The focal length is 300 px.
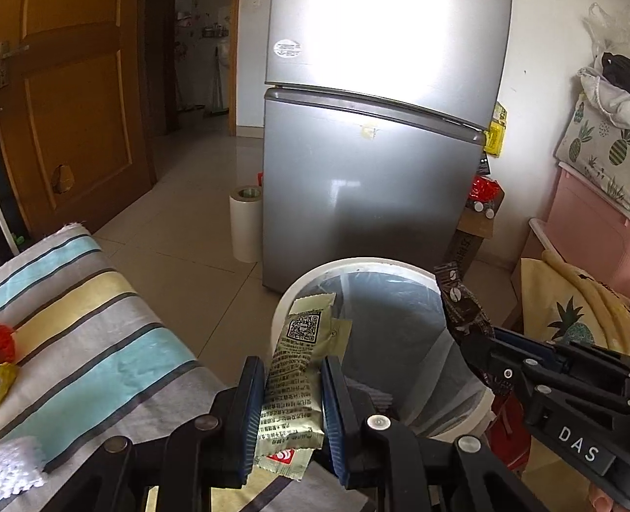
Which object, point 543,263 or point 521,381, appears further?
point 543,263

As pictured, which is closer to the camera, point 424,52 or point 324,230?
point 424,52

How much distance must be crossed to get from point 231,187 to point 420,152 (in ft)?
3.970

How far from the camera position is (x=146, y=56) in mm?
1892

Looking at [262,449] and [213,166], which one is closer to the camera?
[262,449]

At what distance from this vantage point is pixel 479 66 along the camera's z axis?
0.432 m

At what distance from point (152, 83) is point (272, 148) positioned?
236.1 centimetres

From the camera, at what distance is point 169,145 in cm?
216.4

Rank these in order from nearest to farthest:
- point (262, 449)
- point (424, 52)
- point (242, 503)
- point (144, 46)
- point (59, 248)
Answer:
point (262, 449) < point (242, 503) < point (59, 248) < point (424, 52) < point (144, 46)

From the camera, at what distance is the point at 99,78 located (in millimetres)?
886

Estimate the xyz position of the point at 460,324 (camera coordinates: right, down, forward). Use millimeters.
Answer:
(84, 37, 156)

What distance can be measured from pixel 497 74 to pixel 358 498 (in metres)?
0.669

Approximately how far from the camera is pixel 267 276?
894 millimetres

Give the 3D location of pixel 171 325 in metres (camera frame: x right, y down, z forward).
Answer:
(-0.427, 0.200, 0.807)

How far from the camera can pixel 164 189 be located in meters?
1.506

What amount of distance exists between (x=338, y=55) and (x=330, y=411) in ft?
2.022

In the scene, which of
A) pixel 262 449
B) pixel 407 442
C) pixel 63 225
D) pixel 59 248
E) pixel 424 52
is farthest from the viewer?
pixel 63 225

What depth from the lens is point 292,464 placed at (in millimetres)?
95

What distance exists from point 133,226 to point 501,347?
4.646 feet

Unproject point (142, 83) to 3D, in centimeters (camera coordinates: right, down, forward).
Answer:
(-83.4, -89.5, 115.0)

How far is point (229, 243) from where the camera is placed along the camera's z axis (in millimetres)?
1146

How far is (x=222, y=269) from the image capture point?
1.025 meters

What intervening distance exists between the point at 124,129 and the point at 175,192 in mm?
456
